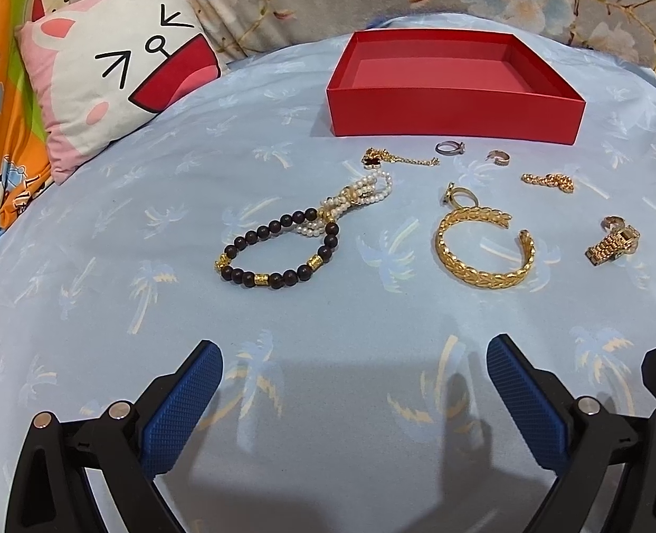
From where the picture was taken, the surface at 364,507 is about 9.7cm away.
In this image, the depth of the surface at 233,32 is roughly 51.0cm.
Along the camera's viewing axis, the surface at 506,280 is 14.8cm out.
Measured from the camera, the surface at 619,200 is 17.4cm away.
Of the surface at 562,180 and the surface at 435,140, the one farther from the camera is the surface at 435,140.
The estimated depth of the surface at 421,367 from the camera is 13.2cm.
